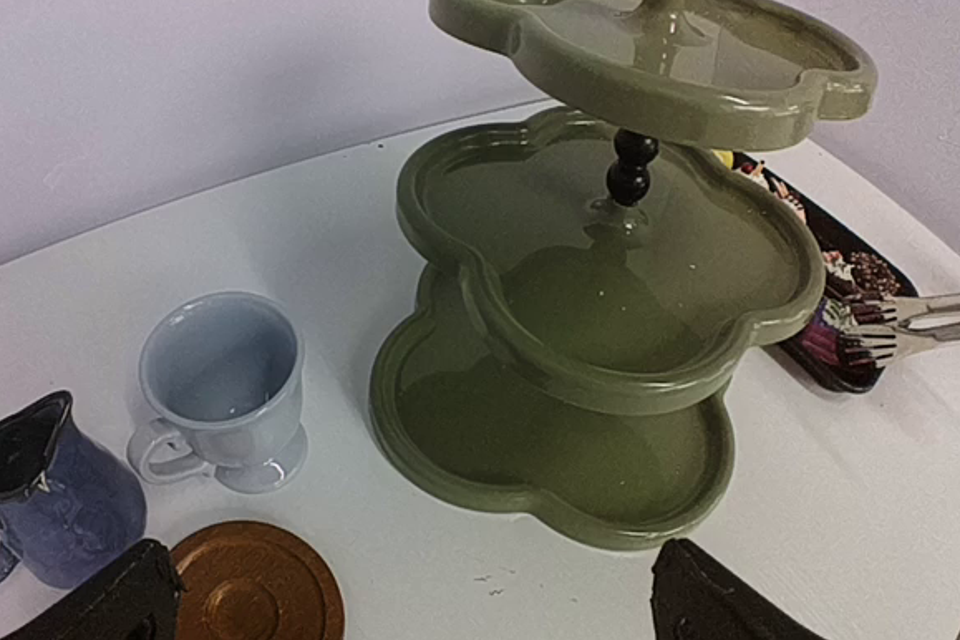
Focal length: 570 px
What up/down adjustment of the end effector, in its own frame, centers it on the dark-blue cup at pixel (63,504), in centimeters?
down: 11.2 cm
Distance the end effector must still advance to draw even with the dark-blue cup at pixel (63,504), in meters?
~0.103 m
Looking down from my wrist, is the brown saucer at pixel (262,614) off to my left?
yes
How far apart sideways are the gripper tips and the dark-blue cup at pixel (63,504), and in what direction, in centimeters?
left: 18.1 cm
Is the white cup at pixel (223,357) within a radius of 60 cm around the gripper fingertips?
yes
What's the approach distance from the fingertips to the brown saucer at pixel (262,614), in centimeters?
~9.7 cm
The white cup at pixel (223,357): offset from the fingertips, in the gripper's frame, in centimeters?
left: 11.5 cm, then down: 8.3 cm, then forward: 20.6 cm
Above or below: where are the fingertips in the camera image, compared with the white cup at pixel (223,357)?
below
